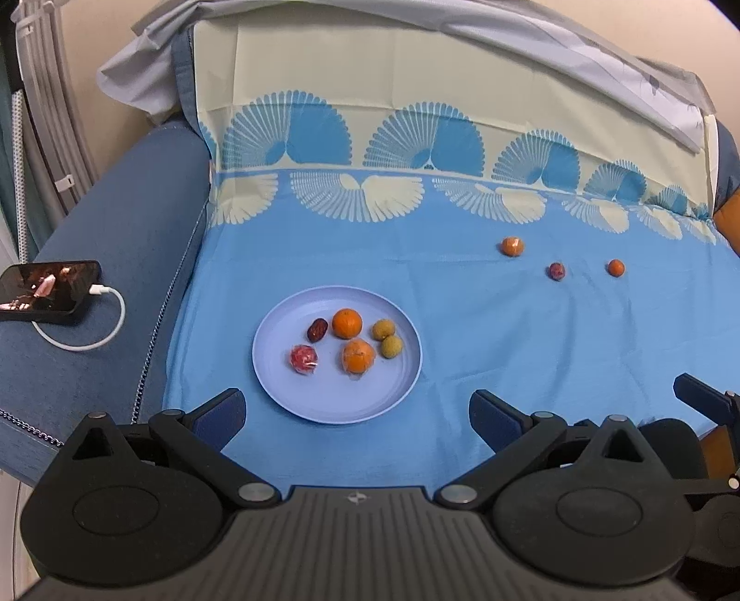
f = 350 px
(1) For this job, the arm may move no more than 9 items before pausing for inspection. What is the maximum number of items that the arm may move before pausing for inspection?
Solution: The arm may move a maximum of 9 items before pausing.
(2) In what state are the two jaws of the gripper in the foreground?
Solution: Open, spread apart
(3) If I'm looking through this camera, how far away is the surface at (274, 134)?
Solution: 60.7 centimetres
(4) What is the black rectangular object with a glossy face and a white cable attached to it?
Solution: It is a mobile phone.
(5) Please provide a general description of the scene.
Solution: A blue and cream cloth with a shell-like pattern is draped over what appears to be a sofa. A round pale purple dish holding several small fruit-like items rests on it, and three more small round items lie to the right. The dark gripper is visible in the foreground, and a device with a white cable lies on the padded surface to the left.
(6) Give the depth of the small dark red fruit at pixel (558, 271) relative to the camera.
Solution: 52.9 centimetres
